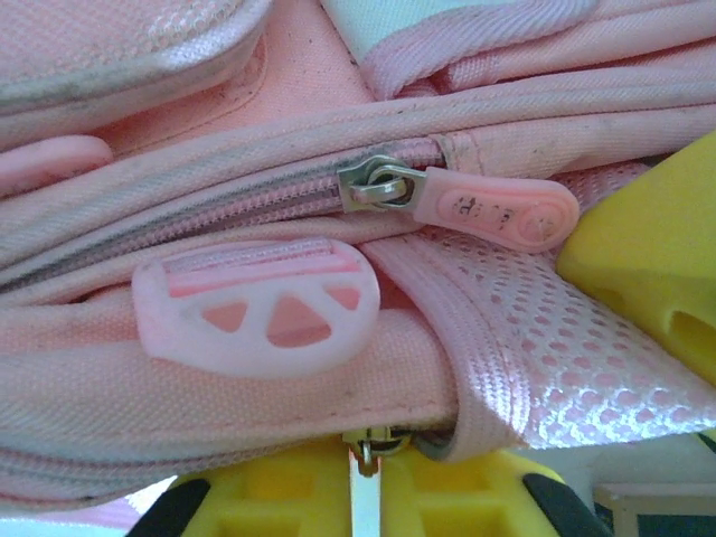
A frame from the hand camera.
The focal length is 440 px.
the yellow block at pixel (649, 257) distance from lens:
2.3 inches
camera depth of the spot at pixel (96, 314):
2.5 inches
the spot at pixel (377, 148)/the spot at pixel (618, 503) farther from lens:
the spot at pixel (618, 503)
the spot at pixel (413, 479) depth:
2.5 inches
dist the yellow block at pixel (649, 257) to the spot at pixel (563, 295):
0.5 inches
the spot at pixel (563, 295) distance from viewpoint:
2.7 inches
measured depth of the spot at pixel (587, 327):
2.5 inches
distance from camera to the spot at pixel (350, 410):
2.4 inches
